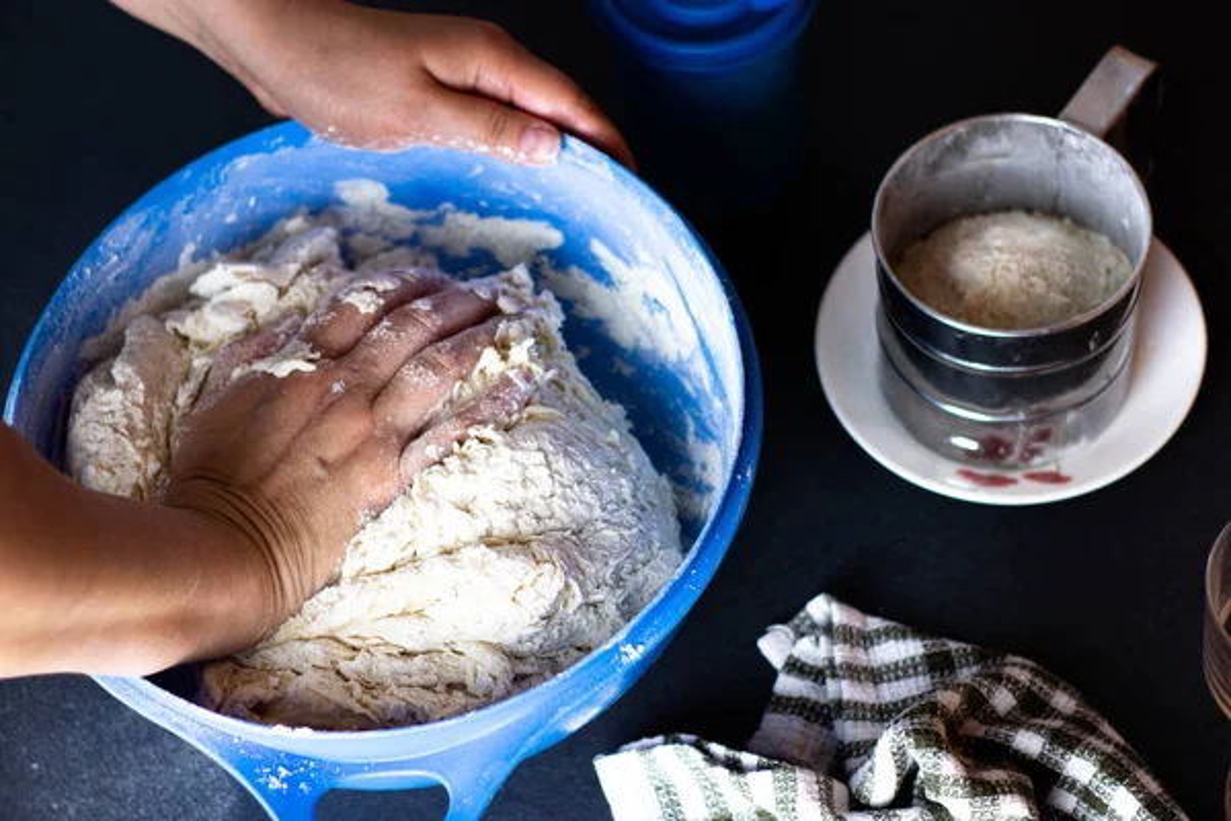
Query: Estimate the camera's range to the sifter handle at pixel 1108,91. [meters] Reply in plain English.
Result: The sifter handle at pixel 1108,91 sits 0.885 m from the camera.
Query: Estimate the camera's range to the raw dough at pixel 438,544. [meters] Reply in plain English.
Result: The raw dough at pixel 438,544 sits 0.803 m from the camera.
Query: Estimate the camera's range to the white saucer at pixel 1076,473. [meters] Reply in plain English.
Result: The white saucer at pixel 1076,473 sits 0.873 m from the camera.
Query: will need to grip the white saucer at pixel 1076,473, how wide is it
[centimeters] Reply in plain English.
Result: The physical width of the white saucer at pixel 1076,473 comes out to 14.9 cm.
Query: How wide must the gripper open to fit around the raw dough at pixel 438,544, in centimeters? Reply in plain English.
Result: The raw dough at pixel 438,544 has a width of 20.9 cm.
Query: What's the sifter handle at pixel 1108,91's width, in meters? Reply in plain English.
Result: Edge to edge, the sifter handle at pixel 1108,91 spans 0.020 m.
